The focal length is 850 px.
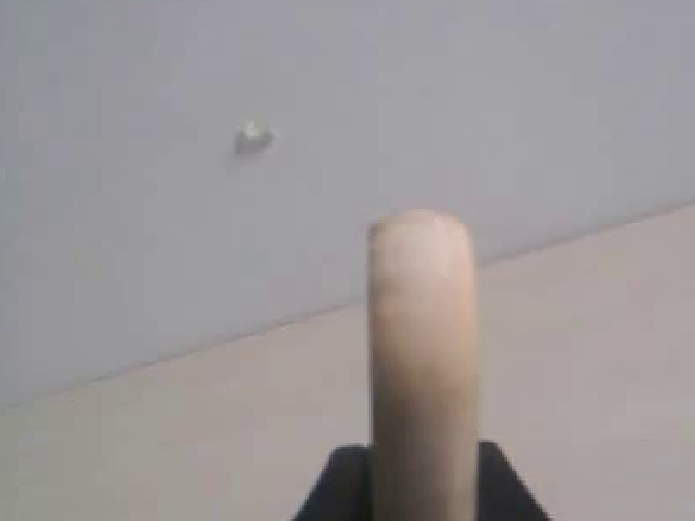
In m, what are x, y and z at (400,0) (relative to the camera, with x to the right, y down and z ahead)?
(0.028, -0.135, 0.444)

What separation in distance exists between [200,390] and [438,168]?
0.200 m

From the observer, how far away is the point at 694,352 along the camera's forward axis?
0.362 m

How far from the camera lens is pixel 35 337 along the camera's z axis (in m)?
0.625

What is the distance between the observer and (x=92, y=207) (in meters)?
0.555

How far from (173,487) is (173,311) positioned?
0.533 feet

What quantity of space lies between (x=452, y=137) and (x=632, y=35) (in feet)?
0.356

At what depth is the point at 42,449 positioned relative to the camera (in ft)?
1.812

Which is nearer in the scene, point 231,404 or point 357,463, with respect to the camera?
point 357,463

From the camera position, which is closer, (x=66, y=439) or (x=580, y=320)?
(x=580, y=320)

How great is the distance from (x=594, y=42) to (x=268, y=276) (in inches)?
9.79

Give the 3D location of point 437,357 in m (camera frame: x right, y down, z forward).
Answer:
(0.009, 0.009, 0.080)

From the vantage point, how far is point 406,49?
0.457m

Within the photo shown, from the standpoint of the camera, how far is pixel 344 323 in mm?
524

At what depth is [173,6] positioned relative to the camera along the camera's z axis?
0.470 m

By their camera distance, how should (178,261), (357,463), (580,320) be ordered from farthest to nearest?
(178,261), (580,320), (357,463)

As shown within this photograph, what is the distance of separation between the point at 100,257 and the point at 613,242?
329mm

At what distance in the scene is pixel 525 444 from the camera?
36.2cm

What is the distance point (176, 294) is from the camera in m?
0.579

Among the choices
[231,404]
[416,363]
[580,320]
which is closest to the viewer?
[416,363]

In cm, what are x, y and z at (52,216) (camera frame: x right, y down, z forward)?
(-18.9, -2.8, 56.5)

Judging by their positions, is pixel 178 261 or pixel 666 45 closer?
pixel 666 45

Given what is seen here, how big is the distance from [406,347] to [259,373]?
44.4 centimetres
